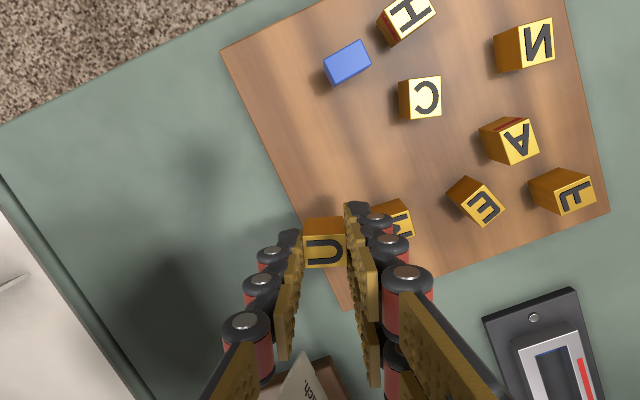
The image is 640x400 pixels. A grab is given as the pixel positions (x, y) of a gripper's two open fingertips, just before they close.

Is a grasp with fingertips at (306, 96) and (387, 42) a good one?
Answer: Yes

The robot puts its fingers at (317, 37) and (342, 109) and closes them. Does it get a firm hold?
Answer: Yes

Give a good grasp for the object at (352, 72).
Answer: [[329, 36], [358, 95]]

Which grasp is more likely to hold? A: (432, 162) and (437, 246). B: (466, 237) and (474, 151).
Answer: B

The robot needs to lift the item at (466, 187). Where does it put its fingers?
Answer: [[445, 218], [494, 174]]

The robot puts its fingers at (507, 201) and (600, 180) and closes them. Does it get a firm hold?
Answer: Yes

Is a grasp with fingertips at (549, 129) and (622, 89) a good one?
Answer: No

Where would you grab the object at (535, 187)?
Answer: [[519, 203], [588, 172]]

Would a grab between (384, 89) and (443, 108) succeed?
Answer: Yes

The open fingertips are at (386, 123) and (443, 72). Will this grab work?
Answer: Yes

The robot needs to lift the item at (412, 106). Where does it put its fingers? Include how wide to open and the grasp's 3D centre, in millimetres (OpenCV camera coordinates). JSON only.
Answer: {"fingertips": [[381, 102], [449, 93]], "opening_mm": 41, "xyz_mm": [58, -62, 210]}

